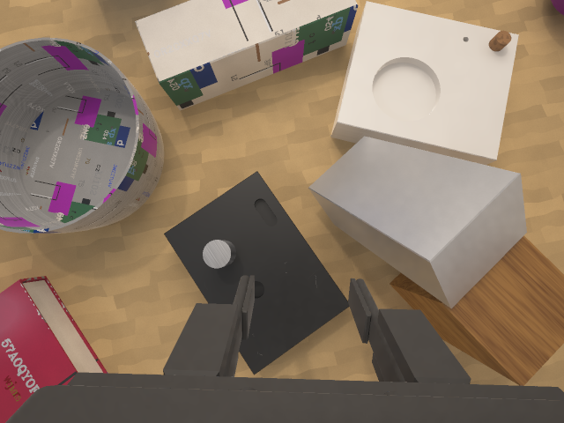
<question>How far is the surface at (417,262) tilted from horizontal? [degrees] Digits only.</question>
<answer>90</answer>
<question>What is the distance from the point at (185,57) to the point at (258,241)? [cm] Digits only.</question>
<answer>14</answer>
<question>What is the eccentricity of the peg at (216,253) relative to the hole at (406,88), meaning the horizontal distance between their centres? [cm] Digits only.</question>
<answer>18</answer>
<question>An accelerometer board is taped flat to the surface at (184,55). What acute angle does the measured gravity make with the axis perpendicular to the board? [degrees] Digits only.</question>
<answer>0</answer>
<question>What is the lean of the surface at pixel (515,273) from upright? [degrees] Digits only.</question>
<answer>90</answer>
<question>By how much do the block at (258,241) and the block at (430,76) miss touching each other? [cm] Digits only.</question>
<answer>7</answer>
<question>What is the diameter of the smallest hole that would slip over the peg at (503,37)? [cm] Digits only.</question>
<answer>1</answer>
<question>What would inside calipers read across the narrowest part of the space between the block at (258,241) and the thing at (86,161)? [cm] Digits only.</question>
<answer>3</answer>
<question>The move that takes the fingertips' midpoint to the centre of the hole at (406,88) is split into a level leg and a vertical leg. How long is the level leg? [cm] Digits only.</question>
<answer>16</answer>
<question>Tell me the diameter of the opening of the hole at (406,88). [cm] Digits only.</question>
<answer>5</answer>
